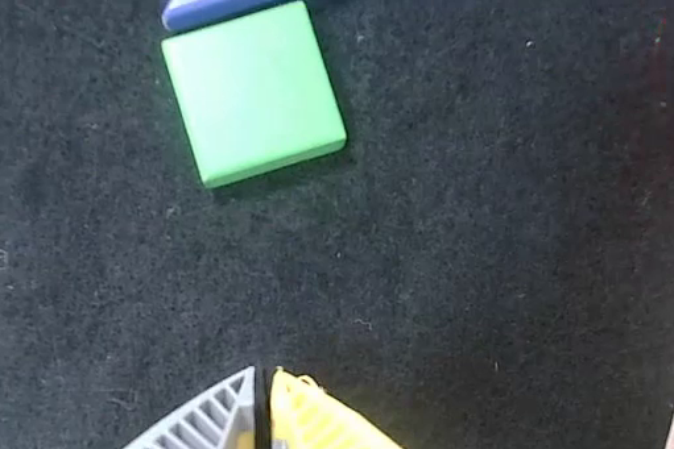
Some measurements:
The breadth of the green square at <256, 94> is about 3.8 centimeters.
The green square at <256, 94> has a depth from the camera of 15.2 centimeters.
